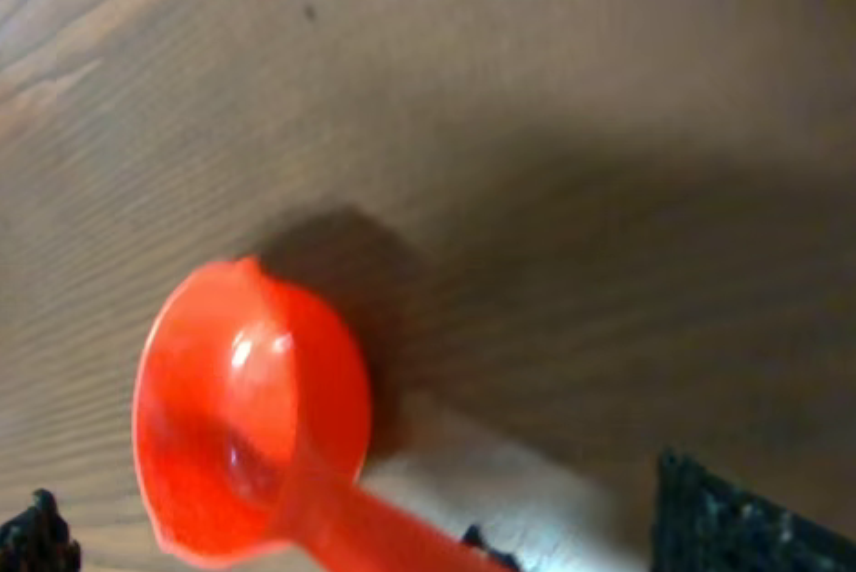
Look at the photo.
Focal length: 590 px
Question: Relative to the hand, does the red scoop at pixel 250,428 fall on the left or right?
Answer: left

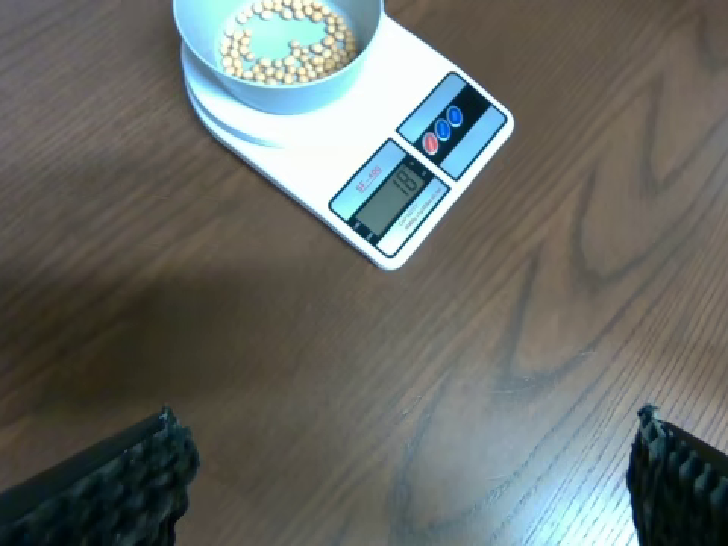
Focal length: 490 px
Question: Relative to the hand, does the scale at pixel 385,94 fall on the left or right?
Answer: left

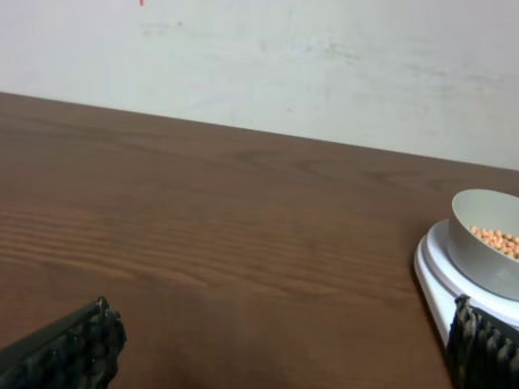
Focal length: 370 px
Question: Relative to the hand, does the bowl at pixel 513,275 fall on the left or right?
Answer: right

